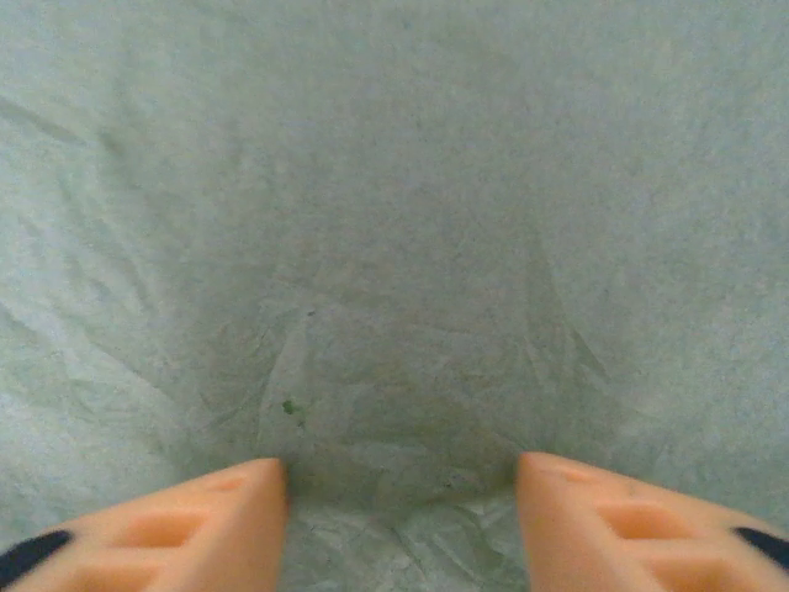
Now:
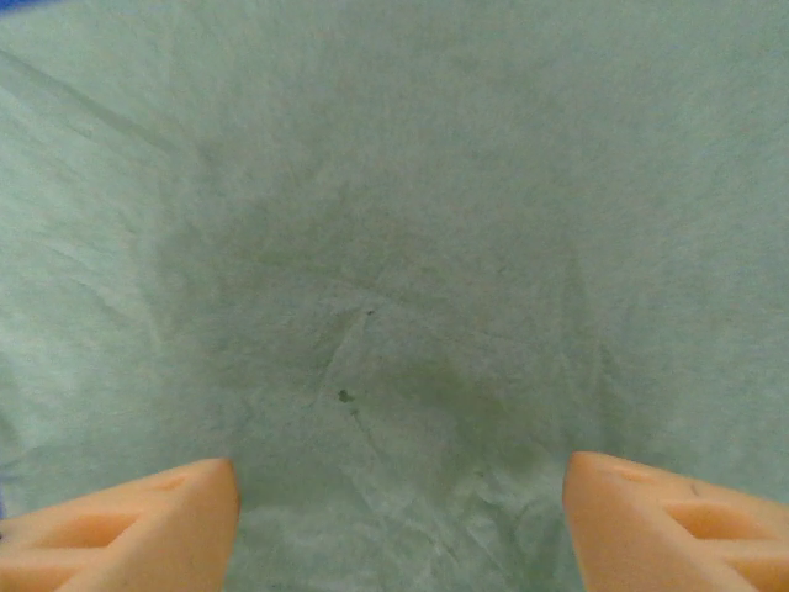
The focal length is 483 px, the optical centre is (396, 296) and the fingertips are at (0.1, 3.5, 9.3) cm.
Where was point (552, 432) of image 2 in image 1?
[523, 428]
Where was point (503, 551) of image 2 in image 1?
[473, 557]
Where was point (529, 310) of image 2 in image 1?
[489, 300]
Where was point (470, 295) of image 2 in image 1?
[420, 288]
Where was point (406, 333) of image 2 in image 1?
[351, 334]
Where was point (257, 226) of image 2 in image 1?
[180, 222]
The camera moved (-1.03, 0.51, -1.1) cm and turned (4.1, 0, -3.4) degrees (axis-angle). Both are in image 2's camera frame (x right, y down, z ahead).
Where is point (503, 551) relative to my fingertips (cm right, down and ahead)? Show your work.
In image 1: (473, 557)
Lens distortion: small
Corrected for the turn = (473, 557) rotated by (-4.1, 0, 3.4) degrees = (459, 608)
Parallax in y = 608 − 551 = 57 px
Pixels from centre = 608 − 296 = 312 px
Depth = (focal length × move down − pixels from centre × move ahead) ÷ parallax = (483 × 0.51 − 312 × (-1.1)) ÷ 57 = (246.33 − (-343.2)) ÷ 57 = 589.53 ÷ 57 = 10.3 cm
Right of the camera = (x − centre x) × depth ÷ focal length = (503 − 396) × 10.3 ÷ 483 = 2.3 cm
Down from the camera = (y − centre y) × depth ÷ focal length = (551 − 296) × 10.3 ÷ 483 = 5.4 cm
Offset = (right, down, depth) − fingertips = (2.3, 5.4, 10.3) − (0.1, 3.5, 9.3) = (2.2, 1.9, 1.0) cm
Between the fingers? no
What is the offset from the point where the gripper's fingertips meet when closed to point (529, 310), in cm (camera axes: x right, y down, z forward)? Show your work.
In image 1: (489, 300)
Lens distortion: small
Corrected for the turn = (489, 300) rotated by (-4.1, 0, 3.4) degrees = (488, 340)
Parallax in x = 488 − 529 = -41 px
Pixels from centre = 488 − 396 = 92 px
Depth = (focal length × move right − pixels from centre × move ahead) ÷ parallax = (483 × (-1.03) − 92 × (-1.1)) ÷ (-41) = (-497.49 − (-101.2)) ÷ (-41) = -396.29 ÷ (-41) = 9.7 cm
Right of the camera = (x − centre x) × depth ÷ focal length = (529 − 396) × 9.7 ÷ 483 = 2.7 cm
Down from the camera = (y − centre y) × depth ÷ focal length = (310 − 296) × 9.7 ÷ 483 = 0.3 cm
Offset = (right, down, depth) − fingertips = (2.7, 0.3, 9.7) − (0.1, 3.5, 9.3) = (2.6, -3.2, 0.4) cm
Between the fingers? no
